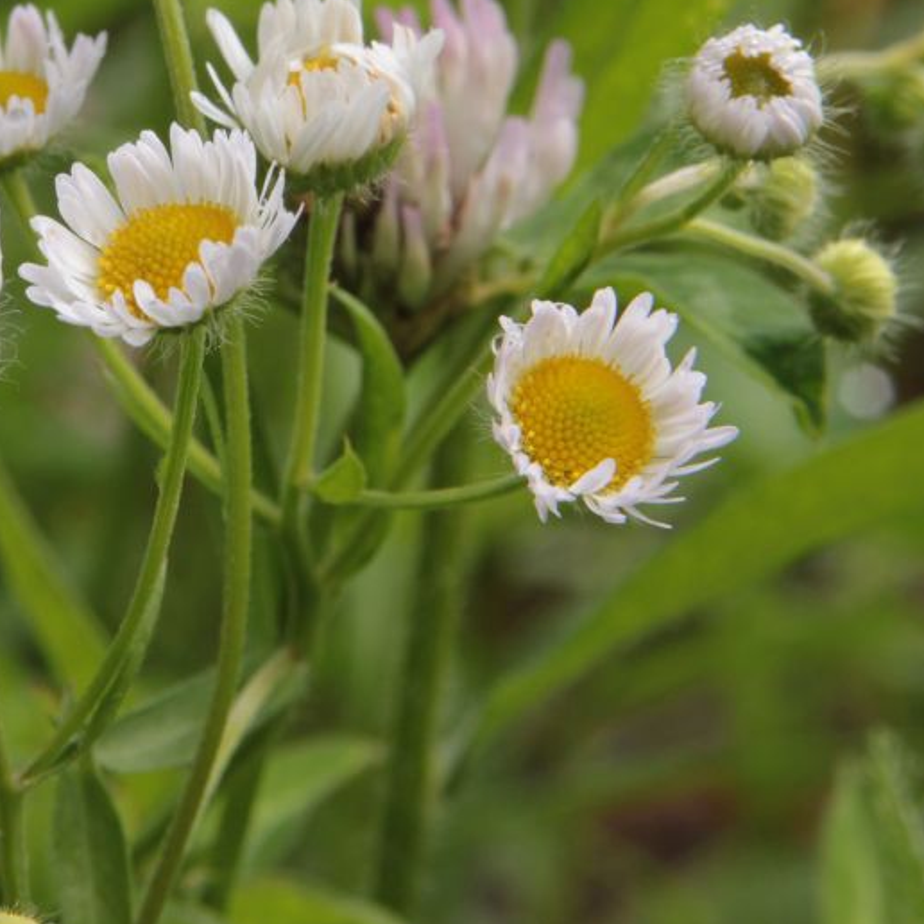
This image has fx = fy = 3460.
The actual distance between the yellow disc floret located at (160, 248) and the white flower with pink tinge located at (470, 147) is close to 3.5 cm.
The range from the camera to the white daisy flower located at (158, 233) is 22.0 cm.
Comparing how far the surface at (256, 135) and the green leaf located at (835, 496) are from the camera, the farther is the green leaf located at (835, 496).
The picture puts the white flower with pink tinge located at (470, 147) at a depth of 24.6 cm.
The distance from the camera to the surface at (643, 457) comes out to 21.7 cm.
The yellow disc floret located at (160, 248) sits 21.9 cm from the camera.
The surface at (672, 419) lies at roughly 21.6 cm from the camera.
